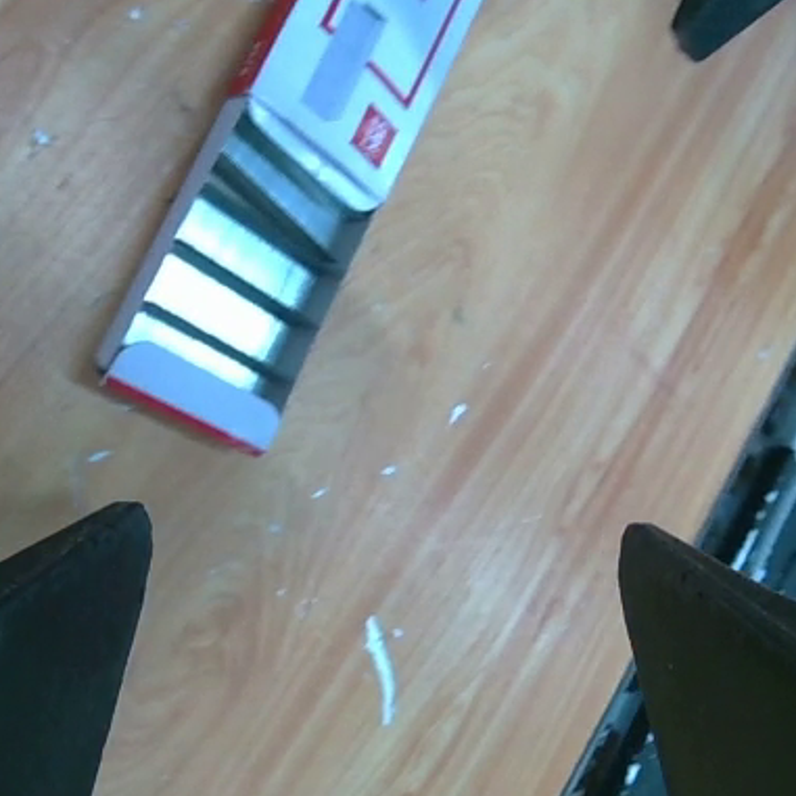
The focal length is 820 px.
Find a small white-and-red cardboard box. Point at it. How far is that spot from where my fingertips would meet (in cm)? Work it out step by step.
Where the fingertips would meet: pixel (378, 529), depth ≈ 14.9 cm
Small white-and-red cardboard box: pixel (343, 69), depth ≈ 16.4 cm
Forward = object depth - fingertip depth = 16.4 - 14.9 = 1.5 cm
Right of the fingertips ≈ -0.7 cm
Down from the fingertips ≈ -9.1 cm
Distance = √(forward² + right² + down²) = √(1.5² + (-0.7)² + (-9.1)²) = 9.2 cm
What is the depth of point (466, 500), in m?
0.227
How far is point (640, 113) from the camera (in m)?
0.246
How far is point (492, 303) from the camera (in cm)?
22.0
